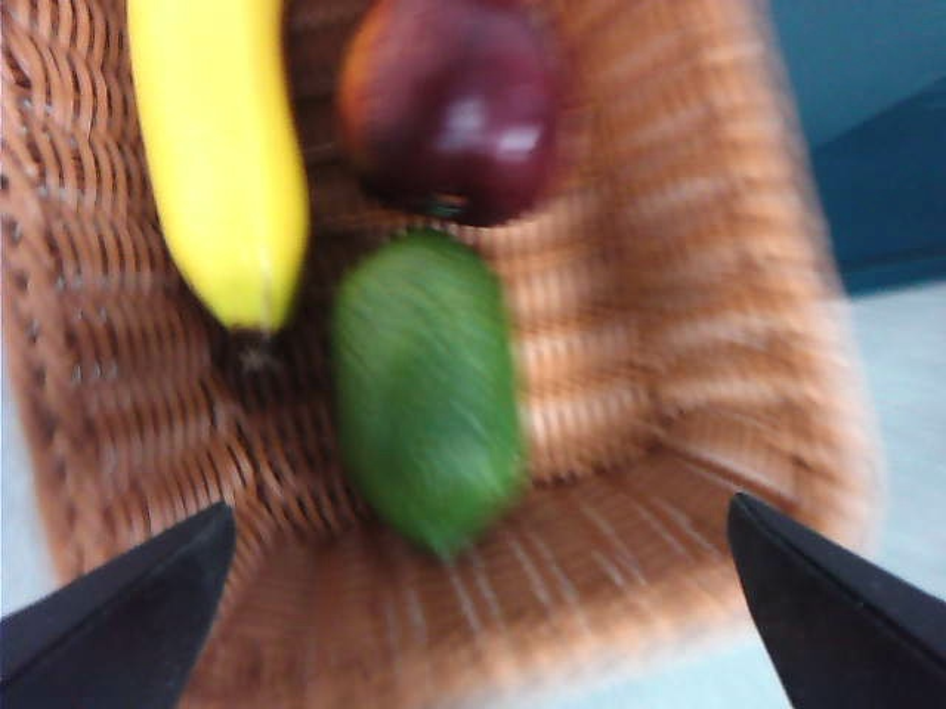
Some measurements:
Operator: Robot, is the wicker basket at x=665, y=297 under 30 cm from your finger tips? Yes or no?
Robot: Yes
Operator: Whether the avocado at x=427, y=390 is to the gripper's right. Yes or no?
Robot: No
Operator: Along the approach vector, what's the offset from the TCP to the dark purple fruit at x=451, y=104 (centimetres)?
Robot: 7.0 cm
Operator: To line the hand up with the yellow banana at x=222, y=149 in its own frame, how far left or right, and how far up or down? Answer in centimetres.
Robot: 6.8 cm to the left, then 6.0 cm up
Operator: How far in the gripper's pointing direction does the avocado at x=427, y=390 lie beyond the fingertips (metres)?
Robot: 0.044 m
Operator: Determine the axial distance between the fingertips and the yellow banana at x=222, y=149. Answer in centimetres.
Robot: 7.4 cm
